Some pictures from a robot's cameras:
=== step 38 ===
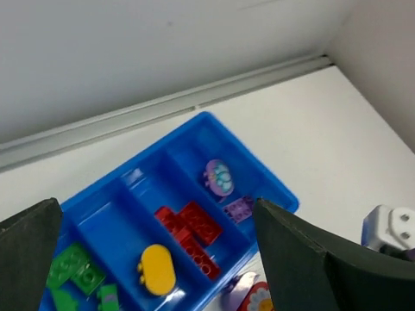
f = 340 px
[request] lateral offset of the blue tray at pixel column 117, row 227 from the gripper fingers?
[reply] Left by 7 cm.
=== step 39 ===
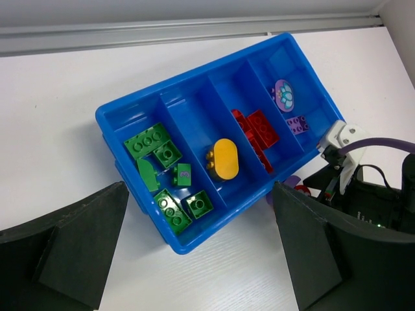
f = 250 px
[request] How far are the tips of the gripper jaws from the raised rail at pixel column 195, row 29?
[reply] 43 cm.
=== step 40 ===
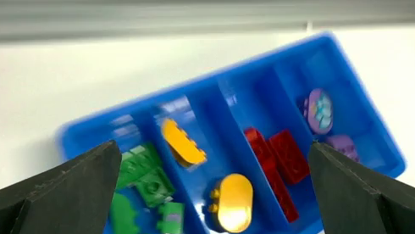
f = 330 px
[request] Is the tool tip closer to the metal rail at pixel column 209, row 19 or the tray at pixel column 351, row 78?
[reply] The tray.
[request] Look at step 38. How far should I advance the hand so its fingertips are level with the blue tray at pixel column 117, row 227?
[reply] 16 cm.
